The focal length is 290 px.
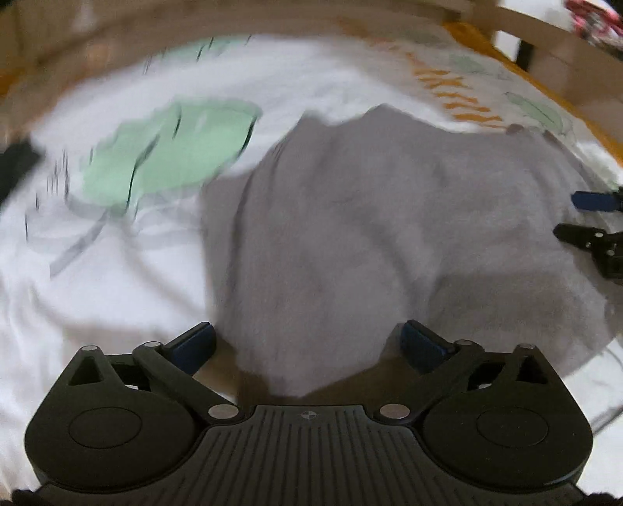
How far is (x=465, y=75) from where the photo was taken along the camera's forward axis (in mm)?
440

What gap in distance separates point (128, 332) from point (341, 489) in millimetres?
139

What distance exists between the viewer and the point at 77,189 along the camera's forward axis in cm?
21.4

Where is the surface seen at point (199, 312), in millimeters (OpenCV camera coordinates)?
(-57, 27, 142)

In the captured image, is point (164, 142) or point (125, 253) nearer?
point (125, 253)

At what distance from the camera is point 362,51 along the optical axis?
0.464m

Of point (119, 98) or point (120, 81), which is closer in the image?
point (119, 98)

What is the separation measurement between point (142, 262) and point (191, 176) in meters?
0.092

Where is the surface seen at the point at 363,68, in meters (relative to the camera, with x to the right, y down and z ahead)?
(0.092, -0.324, 0.405)

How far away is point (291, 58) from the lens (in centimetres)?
41.6

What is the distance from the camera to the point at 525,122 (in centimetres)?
33.2

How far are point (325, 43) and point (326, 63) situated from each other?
0.139 meters

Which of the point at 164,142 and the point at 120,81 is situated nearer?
the point at 164,142

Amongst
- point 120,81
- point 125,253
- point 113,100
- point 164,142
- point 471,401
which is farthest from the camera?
point 120,81

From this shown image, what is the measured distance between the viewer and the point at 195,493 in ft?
0.116

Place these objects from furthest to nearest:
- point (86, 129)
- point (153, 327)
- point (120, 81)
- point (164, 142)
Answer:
point (120, 81), point (86, 129), point (164, 142), point (153, 327)

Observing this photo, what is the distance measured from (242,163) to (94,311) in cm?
16.4

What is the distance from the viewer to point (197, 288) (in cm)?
15.2

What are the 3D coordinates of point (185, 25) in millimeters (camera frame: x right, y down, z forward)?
(-406, -778, 655)

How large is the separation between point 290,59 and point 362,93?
178mm

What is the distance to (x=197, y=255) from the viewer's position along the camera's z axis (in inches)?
6.54

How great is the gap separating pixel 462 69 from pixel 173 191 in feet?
2.162

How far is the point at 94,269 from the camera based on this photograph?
0.157 meters
